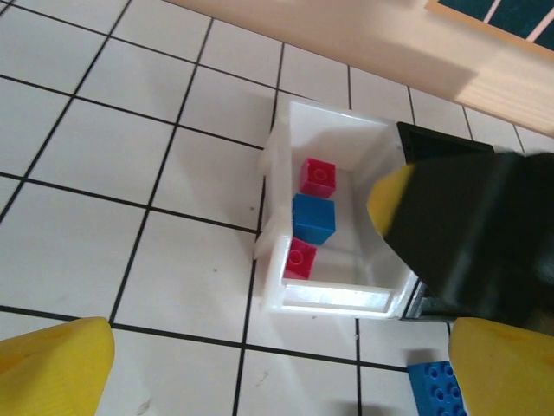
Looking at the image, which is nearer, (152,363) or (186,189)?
(152,363)

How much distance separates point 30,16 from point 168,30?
0.141m

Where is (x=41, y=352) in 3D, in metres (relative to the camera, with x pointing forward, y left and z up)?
(0.071, 0.049, -0.030)

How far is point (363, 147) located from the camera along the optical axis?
354mm

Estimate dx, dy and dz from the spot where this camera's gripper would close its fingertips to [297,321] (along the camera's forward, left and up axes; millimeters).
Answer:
(194, -17, -60)

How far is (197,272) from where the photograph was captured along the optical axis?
0.928 ft

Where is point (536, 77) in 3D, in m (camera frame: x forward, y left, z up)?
(0.495, -0.381, 0.193)

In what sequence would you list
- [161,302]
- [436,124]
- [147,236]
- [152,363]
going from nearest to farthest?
[152,363] < [161,302] < [147,236] < [436,124]

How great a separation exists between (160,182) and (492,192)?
266 mm

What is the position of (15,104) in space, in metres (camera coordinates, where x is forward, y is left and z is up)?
(0.307, 0.235, 0.095)

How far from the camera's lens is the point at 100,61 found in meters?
0.360

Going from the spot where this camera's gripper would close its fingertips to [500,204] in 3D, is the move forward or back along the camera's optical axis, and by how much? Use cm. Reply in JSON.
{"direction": "forward", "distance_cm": 2.6}

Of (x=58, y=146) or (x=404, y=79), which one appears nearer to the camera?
(x=58, y=146)

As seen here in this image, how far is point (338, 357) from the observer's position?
11.18 inches

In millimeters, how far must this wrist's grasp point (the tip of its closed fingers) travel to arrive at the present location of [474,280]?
78

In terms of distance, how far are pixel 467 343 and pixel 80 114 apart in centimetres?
35.4

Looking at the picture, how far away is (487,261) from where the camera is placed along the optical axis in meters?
0.122

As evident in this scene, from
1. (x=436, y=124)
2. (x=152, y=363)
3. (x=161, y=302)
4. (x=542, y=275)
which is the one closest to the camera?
(x=542, y=275)

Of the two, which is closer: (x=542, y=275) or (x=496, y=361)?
(x=496, y=361)

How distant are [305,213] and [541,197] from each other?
0.656 ft

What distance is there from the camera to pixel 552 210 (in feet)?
0.364

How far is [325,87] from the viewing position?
0.452 m

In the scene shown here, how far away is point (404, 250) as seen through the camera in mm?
141

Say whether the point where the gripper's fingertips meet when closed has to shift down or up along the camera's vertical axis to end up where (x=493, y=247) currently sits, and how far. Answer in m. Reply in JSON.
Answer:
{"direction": "up", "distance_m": 0.021}

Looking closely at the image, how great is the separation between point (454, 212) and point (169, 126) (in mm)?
292

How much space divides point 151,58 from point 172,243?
227 millimetres

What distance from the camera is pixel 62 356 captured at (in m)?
0.073
